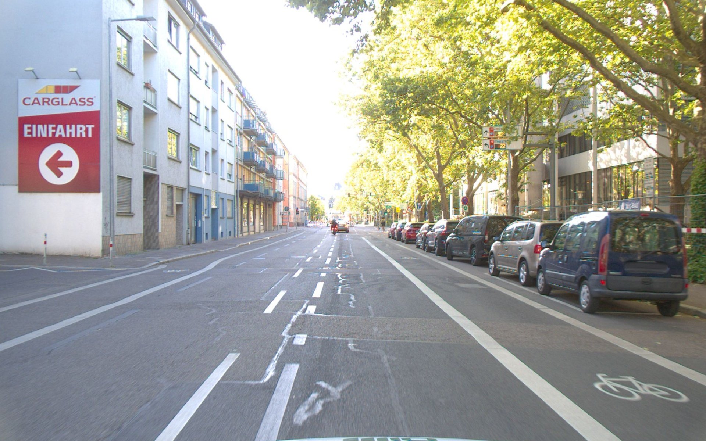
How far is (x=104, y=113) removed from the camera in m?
22.3

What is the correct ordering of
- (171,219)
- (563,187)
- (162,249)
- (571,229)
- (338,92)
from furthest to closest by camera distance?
(563,187)
(338,92)
(171,219)
(162,249)
(571,229)

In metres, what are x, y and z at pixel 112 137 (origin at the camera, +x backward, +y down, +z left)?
(-22.56, -2.87, 9.35)

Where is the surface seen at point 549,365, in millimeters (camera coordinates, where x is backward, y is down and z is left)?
(-6268, 1495, -2008)

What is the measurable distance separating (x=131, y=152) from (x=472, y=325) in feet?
67.0

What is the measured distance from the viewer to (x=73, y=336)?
7.73 metres

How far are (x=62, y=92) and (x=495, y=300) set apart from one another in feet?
60.0

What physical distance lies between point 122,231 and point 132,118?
4.76 metres

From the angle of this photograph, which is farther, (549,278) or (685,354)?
(549,278)

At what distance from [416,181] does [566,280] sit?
168 ft

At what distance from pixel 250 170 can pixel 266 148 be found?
1262 centimetres

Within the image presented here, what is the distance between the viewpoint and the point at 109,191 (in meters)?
22.7

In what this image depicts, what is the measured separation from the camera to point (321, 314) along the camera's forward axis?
945 centimetres

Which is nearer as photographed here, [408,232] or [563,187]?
[408,232]

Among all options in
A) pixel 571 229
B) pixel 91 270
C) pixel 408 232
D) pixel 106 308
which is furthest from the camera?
pixel 408 232

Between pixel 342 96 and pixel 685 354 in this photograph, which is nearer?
pixel 685 354

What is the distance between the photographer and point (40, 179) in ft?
70.7

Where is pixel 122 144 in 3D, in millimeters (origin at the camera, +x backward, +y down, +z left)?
(-24096, -2816, 9567)

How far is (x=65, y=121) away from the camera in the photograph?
22.1m

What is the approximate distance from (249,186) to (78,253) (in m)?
32.0

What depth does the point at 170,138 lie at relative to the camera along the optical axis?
112ft

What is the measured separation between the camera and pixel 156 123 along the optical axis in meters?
29.0

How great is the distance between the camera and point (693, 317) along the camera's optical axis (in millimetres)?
10097
